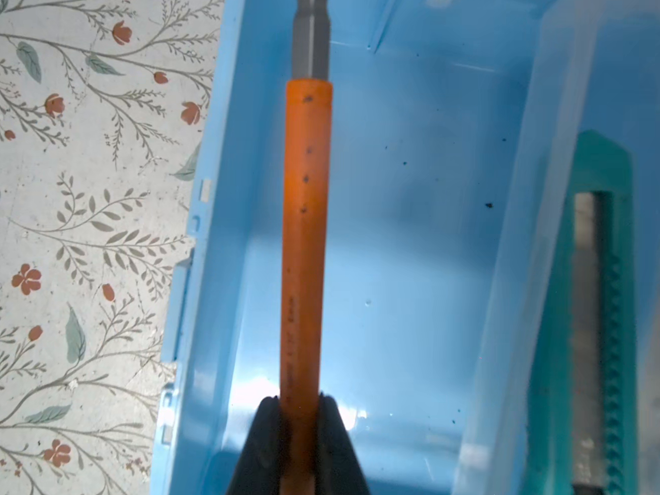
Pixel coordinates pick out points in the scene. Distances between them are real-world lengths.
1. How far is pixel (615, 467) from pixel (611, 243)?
Roughly 6.0 centimeters
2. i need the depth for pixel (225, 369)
Roughly 18.4 centimeters
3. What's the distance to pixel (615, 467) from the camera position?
Roughly 10.9 centimeters
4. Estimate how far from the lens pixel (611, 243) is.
Roughly 10.4 centimeters
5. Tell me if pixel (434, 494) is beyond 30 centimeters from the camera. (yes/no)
No
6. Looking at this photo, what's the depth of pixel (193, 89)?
Roughly 17.4 centimeters
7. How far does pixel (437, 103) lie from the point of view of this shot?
Roughly 17.8 centimeters
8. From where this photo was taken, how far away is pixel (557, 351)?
Roughly 10.5 centimeters
